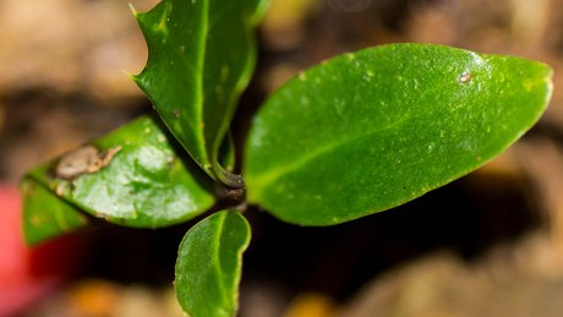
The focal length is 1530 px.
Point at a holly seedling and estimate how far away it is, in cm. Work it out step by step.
Pixel: (296, 130)
Edges: (22, 184), (546, 66)
Size in the image = √((546 - 22)² + (184 - 66)²) = 537 px
True size ≈ 3.2 cm
Depth = focal length · true size / size in the image = 1530 · 3.2 / 537 = 9.1 cm
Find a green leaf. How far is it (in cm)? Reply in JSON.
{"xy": [212, 0], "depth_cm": 9.2}
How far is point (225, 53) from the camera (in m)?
0.093
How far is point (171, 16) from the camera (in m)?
0.092
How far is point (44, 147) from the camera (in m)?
0.130
